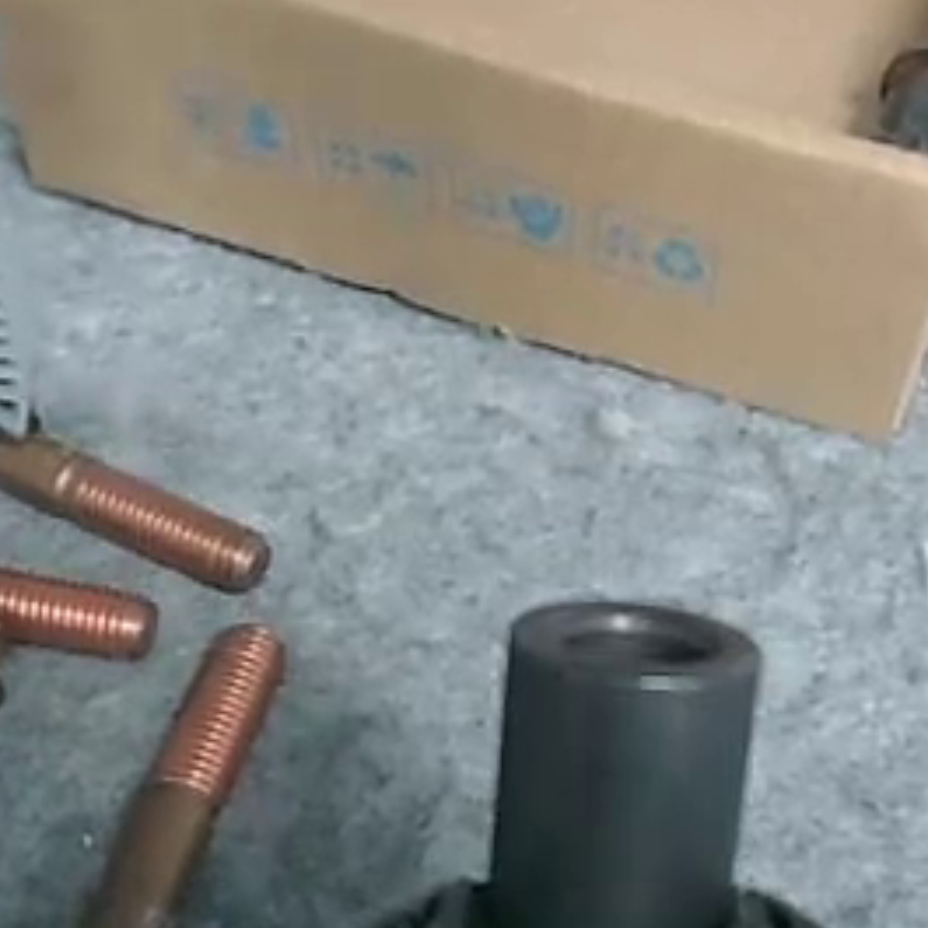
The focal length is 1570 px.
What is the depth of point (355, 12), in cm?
21.6
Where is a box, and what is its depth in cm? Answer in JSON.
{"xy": [471, 211], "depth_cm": 23.5}
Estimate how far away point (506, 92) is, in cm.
21.6
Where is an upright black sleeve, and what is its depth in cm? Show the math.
Location: (614, 807)
Edges: (492, 847), (732, 874)
Size in pixels = √((732 - 492)² + (874 - 847)²) = 242 px
True size ≈ 1.9 cm
Distance from the camera = focal length × true size / size in pixels = 1570 × 1.9 / 242 = 12.3 cm
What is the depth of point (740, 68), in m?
0.300
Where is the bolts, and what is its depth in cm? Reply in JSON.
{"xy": [134, 894], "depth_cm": 18.6}
